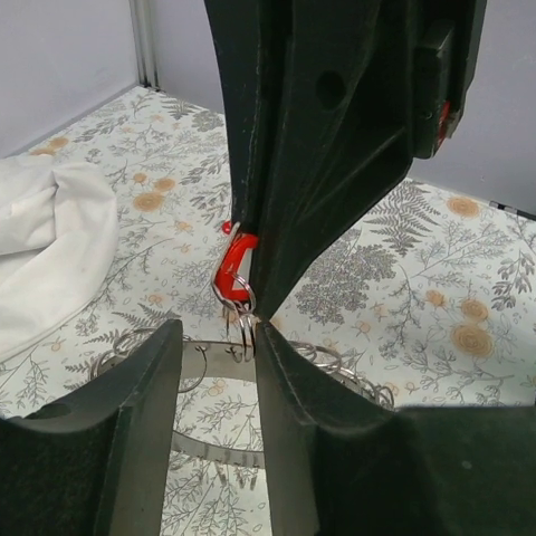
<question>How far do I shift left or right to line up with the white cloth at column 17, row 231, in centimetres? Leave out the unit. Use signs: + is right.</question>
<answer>-22.2</answer>
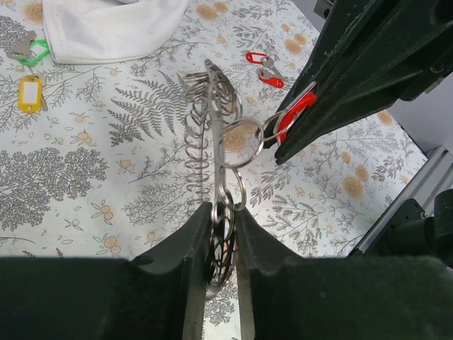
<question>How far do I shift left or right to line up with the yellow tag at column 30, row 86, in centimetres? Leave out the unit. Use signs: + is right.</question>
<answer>-23.1</answer>
